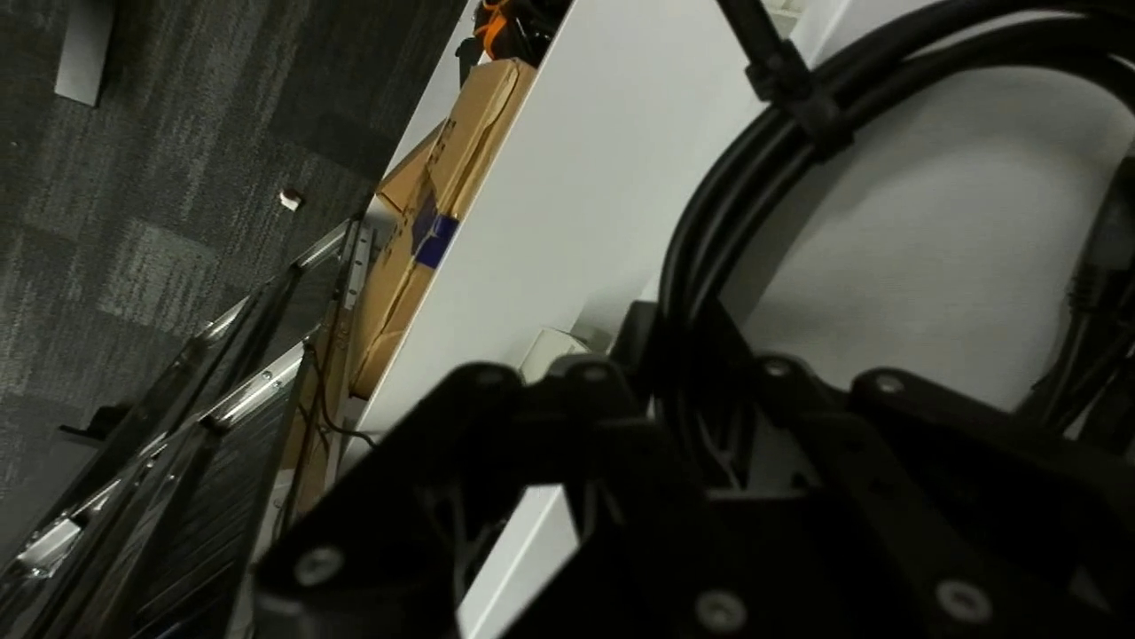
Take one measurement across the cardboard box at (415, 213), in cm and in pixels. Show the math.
Real size ≈ 32.5 cm
Opposite edges: (355, 331), (493, 62)
Size in pixels = √((493 − 355)² + (331 − 62)²) = 302 px
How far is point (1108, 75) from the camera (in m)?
0.163
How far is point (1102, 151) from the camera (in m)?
0.199
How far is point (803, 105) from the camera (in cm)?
14.7
